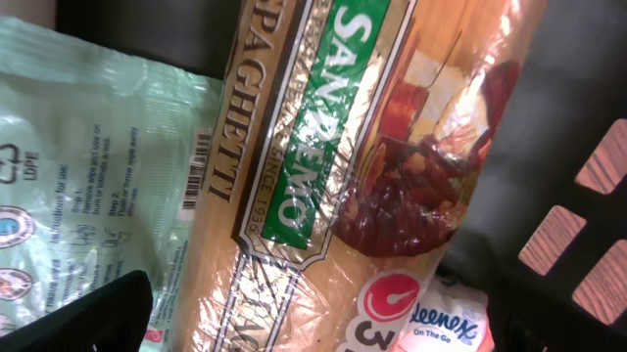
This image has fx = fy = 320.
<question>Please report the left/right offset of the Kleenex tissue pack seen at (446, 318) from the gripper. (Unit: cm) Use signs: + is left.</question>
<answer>-5.0</answer>
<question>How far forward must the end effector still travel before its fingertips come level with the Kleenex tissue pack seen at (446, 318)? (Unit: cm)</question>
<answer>1.1</answer>
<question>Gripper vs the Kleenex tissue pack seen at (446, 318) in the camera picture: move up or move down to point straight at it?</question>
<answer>down</answer>
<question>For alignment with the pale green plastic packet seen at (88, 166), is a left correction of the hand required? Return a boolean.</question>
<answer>true</answer>
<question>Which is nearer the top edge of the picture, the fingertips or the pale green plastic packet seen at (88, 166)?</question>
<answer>the pale green plastic packet seen at (88, 166)</answer>
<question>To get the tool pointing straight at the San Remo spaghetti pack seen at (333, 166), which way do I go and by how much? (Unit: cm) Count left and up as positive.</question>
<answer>[-0.6, +3.8]</answer>
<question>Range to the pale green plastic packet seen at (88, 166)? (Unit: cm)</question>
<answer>7.7</answer>
